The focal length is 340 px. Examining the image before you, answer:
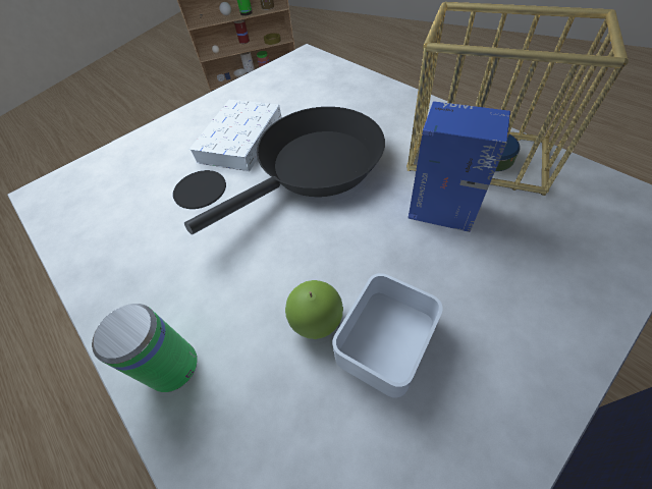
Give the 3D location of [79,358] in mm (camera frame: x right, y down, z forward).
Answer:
(-972, 449, 1354)

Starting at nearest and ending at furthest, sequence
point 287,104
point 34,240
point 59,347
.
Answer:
point 34,240 < point 287,104 < point 59,347

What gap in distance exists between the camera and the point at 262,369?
0.442 metres

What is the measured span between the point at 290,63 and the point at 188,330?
29.93 inches

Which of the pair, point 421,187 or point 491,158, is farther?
point 421,187

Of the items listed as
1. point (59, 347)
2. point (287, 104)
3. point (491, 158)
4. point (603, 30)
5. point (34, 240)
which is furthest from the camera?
point (59, 347)

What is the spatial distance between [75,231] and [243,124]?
37.1cm

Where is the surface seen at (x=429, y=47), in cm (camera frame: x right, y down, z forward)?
(13.9, -26.6, 46.2)

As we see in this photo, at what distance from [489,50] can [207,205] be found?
1.634ft

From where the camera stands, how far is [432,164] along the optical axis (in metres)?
0.469

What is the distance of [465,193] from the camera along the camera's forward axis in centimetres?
48.7

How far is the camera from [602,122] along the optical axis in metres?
1.950

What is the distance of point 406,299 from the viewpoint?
1.520 feet

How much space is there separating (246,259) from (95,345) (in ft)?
0.789

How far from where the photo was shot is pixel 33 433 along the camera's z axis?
1201 millimetres

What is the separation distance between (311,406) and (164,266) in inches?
12.73

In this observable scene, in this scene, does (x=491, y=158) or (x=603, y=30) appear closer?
(x=491, y=158)

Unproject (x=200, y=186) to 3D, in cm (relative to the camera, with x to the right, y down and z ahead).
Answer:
(-24.0, -11.0, 65.4)

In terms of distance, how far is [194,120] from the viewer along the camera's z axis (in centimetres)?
79.8

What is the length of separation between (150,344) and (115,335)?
0.122ft

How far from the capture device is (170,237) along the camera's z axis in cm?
58.8

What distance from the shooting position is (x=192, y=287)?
524 mm

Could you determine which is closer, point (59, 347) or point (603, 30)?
point (603, 30)
